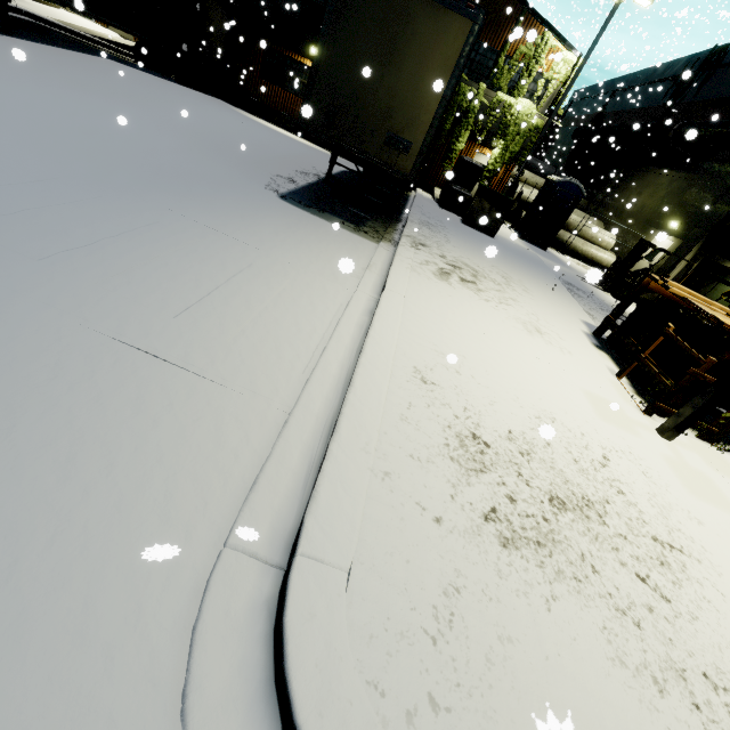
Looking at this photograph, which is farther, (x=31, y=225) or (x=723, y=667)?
(x=31, y=225)

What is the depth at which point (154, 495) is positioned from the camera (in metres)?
2.31

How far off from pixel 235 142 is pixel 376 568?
1222 cm

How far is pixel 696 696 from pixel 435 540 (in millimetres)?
1905

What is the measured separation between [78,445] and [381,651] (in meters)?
2.22

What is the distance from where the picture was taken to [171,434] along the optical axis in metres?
2.68

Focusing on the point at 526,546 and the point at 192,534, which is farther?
the point at 526,546

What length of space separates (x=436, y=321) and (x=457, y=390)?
1617 mm

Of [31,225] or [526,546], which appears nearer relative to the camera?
[526,546]

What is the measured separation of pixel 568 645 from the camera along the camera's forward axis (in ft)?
7.52

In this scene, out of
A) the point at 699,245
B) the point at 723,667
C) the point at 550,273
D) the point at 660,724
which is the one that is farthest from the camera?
the point at 699,245

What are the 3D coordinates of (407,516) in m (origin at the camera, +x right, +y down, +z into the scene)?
(0.30, 1.07, 2.58)

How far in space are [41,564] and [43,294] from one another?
8.10 feet

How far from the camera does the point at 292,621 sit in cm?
182

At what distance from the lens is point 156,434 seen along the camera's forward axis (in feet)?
8.65

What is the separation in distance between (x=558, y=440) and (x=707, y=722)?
2325 millimetres

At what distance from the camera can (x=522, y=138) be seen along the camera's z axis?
1916 centimetres

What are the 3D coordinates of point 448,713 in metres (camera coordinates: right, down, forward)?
(0.41, 1.71, 1.79)

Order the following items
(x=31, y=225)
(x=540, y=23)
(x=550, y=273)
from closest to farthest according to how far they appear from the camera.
(x=31, y=225) < (x=550, y=273) < (x=540, y=23)

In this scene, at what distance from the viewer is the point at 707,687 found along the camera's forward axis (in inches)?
96.6

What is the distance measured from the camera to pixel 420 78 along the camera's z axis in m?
6.71

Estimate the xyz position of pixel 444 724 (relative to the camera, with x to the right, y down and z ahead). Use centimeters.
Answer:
(38, 172, 175)

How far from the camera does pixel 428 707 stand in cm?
178
